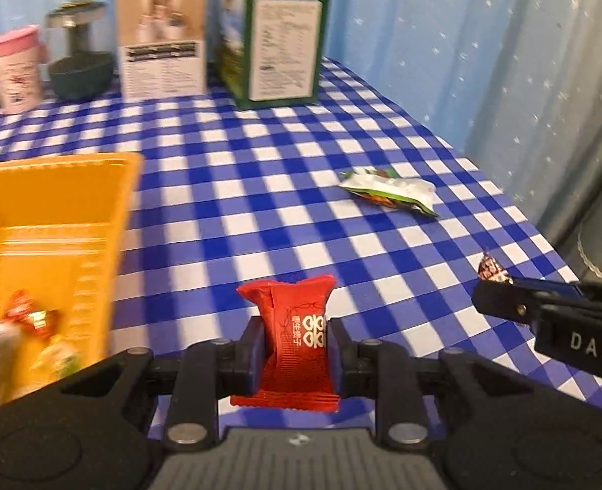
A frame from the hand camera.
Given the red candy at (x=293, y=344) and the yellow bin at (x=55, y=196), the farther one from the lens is the yellow bin.
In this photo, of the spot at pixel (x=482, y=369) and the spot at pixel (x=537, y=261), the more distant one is the spot at pixel (x=537, y=261).
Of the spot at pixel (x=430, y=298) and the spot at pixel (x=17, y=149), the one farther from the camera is the spot at pixel (x=17, y=149).
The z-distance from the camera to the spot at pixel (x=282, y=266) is 33.2 centimeters.
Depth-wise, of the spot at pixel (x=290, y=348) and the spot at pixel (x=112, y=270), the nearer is the spot at pixel (x=290, y=348).
